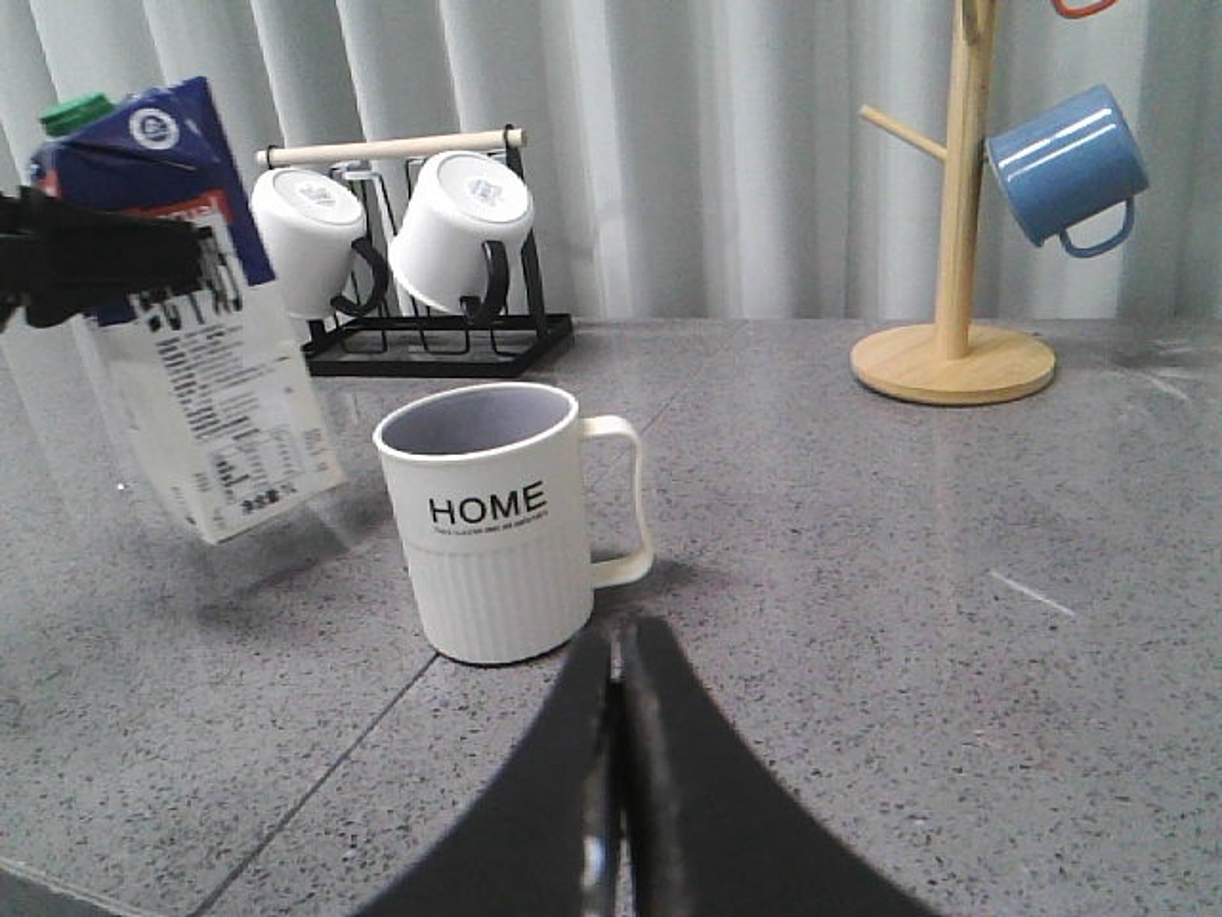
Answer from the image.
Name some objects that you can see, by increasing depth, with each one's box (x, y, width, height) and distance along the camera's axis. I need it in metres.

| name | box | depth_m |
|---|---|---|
| white mug | [372, 382, 281, 283] | 0.351 |
| blue mug | [985, 86, 164, 172] | 0.539 |
| wooden mug tree | [852, 0, 204, 405] | 0.627 |
| white mug | [388, 151, 147, 174] | 0.654 |
| white mug | [250, 168, 140, 153] | 0.706 |
| black dish rack | [258, 124, 315, 254] | 0.835 |

